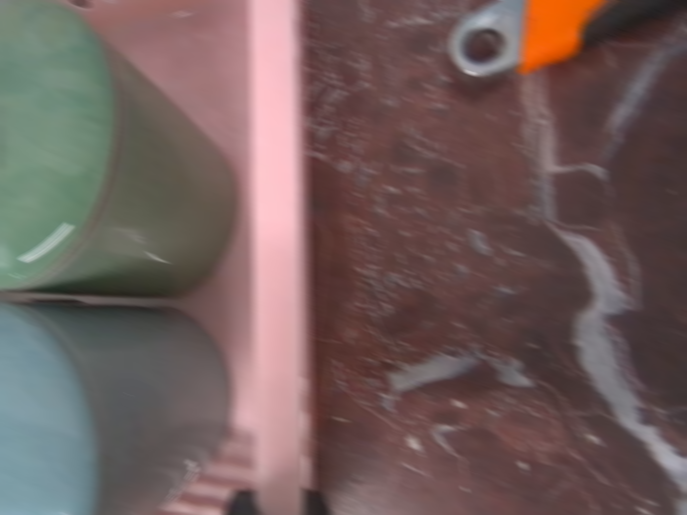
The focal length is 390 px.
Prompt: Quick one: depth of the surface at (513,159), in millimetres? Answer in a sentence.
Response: I'd say 166 mm.

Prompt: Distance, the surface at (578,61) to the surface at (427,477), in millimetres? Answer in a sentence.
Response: That's roughly 155 mm.

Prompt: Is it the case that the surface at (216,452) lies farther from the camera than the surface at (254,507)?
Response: Yes

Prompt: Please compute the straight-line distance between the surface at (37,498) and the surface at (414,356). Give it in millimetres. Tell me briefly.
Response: 129 mm or so.

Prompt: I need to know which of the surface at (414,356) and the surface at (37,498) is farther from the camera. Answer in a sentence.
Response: The surface at (414,356) is deeper.

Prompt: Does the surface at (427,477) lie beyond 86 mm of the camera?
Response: Yes

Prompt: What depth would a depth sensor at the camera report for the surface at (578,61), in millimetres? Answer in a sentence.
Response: I'd estimate 167 mm.

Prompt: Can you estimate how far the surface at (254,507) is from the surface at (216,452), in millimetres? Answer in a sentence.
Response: It comes to 90 mm.

